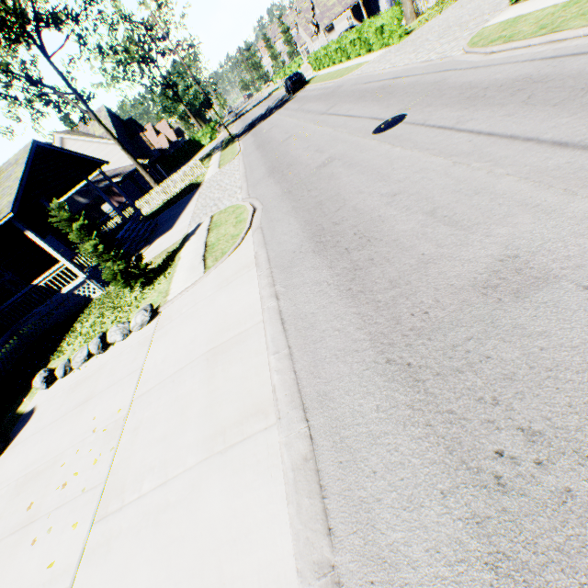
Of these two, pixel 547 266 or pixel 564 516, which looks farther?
pixel 547 266

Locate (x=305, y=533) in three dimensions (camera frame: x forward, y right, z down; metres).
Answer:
(2.73, 0.11, 2.22)

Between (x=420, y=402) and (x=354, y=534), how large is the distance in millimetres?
1319

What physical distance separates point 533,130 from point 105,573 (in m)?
9.17

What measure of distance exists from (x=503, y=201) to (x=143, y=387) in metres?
7.27

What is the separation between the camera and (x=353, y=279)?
4930 millimetres

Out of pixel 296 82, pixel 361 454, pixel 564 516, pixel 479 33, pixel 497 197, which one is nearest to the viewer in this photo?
pixel 564 516

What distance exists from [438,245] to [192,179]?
26.8 meters

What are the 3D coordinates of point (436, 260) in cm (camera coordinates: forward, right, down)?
(425, 207, -48)

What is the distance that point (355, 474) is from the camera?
2.86 meters

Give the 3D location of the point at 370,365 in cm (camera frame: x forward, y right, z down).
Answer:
(362, 94, 88)

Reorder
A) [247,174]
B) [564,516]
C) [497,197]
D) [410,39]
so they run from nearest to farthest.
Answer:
[564,516] < [497,197] < [247,174] < [410,39]

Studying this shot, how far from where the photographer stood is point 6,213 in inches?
443

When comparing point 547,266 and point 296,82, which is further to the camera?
point 296,82

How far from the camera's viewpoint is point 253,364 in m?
4.74

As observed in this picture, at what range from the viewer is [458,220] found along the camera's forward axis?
4.60m

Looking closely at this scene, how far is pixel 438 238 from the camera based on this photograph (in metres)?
4.55

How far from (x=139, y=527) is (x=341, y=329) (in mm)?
3649

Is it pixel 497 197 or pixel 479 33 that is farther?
pixel 479 33

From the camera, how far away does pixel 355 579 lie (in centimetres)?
233

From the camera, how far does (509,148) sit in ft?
17.1

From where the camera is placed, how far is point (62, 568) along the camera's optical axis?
3973 mm

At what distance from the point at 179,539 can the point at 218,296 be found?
4.74m
